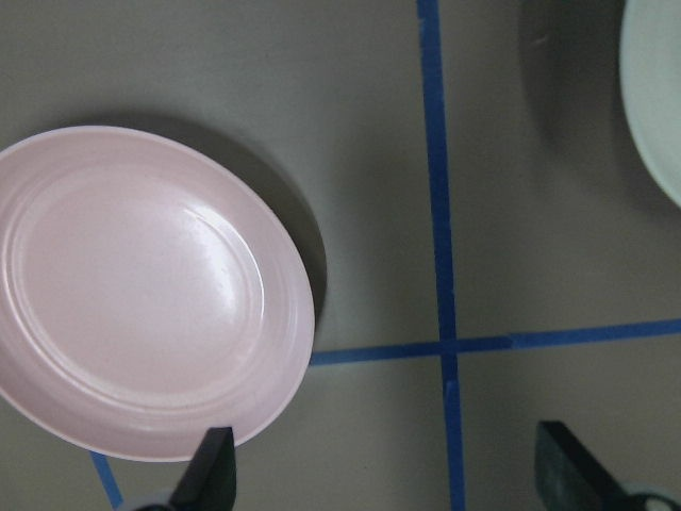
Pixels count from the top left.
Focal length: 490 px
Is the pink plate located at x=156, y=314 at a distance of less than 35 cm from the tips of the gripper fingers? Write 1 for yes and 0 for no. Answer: 1
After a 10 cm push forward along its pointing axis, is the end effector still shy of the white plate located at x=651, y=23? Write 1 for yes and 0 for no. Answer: 0
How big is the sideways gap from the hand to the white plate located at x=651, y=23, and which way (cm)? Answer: 12.2 cm to the right or so.
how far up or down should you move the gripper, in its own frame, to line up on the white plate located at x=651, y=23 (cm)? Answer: Move 15.3 cm up.
